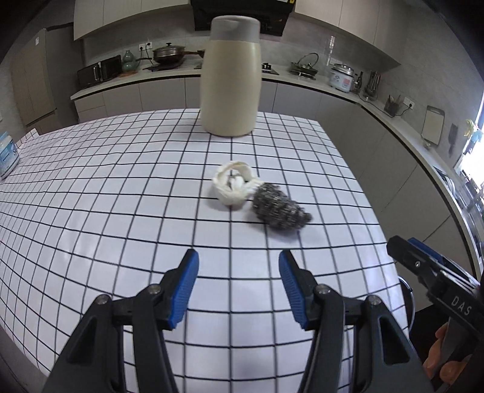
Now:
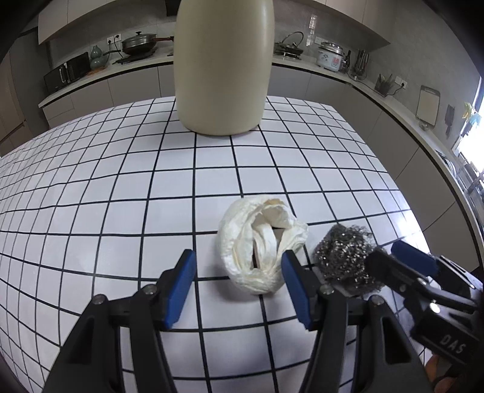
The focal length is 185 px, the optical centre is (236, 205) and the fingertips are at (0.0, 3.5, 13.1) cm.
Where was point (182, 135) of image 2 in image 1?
[202, 134]
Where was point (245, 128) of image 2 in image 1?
[241, 133]
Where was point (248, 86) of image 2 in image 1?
[242, 105]
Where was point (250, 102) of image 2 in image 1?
[244, 114]
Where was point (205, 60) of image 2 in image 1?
[218, 87]
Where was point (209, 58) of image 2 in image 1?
[220, 86]
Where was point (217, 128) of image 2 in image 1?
[224, 131]
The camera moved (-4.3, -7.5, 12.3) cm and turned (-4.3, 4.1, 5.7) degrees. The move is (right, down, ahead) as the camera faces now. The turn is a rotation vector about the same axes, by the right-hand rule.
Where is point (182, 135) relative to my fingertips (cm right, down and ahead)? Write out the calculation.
Match in image 1: (202, 134)
Lens distortion: too large to triangulate
Depth by eye ≈ 22.7 cm
Right of the camera ≈ -7.1 cm
Down from the camera ≈ -9.4 cm
From the fingertips = (right, down, depth) − fingertips = (-7.1, -9.4, 22.7) − (0.0, 3.5, 13.1) = (-7.1, -12.9, 9.6) cm
If I closed now, would that point be between the fingertips? no
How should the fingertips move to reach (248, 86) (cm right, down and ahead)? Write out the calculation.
Match in image 1: (242, 105)
Lens distortion: too large to triangulate
Depth by eye ≈ 18.1 cm
Right of the camera ≈ 1.4 cm
Down from the camera ≈ -13.8 cm
From the fingertips = (right, down, depth) − fingertips = (1.4, -13.8, 18.1) − (0.0, 3.5, 13.1) = (1.4, -17.3, 5.0) cm
If I closed now, would that point be between the fingertips? no
